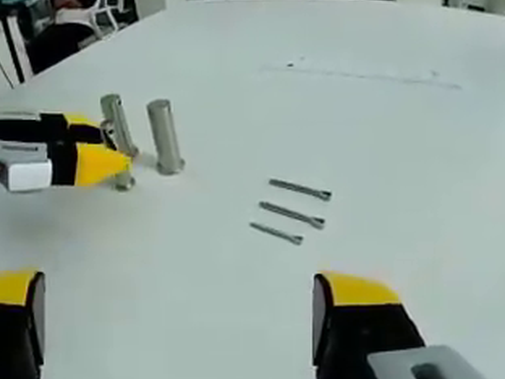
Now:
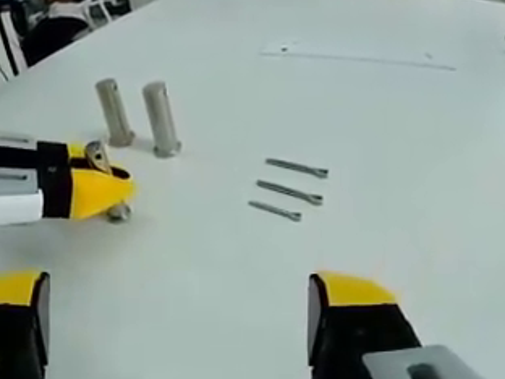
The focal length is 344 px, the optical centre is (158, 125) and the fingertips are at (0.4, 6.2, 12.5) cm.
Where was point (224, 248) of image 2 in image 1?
[225, 269]
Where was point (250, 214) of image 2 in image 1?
[252, 235]
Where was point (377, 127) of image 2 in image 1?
[382, 146]
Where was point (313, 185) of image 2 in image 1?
[316, 207]
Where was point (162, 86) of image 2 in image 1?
[167, 104]
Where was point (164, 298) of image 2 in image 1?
[163, 315]
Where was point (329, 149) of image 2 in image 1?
[333, 167]
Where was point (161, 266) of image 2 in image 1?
[161, 283]
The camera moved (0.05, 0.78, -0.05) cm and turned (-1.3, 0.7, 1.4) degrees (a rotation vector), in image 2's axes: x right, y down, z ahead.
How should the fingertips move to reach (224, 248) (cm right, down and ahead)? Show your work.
Same point in image 1: (225, 269)
Lens distortion: too large to triangulate
Estimated depth ≈ 20.7 cm
Right of the camera ≈ 4.2 cm
Down from the camera ≈ 7.8 cm
From the fingertips = (right, down, depth) − fingertips = (4.2, 7.8, 20.7) − (0.4, 6.2, 12.5) = (3.8, 1.6, 8.2) cm
If I closed now, would that point be between the fingertips? no
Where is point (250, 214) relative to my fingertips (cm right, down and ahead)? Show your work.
Same point in image 1: (252, 235)
Lens distortion: too large to triangulate
Estimated depth ≈ 22.7 cm
Right of the camera ≈ 6.3 cm
Down from the camera ≈ 6.1 cm
From the fingertips = (right, down, depth) − fingertips = (6.3, 6.1, 22.7) − (0.4, 6.2, 12.5) = (5.9, -0.1, 10.2) cm
If I closed now, would that point be between the fingertips? no
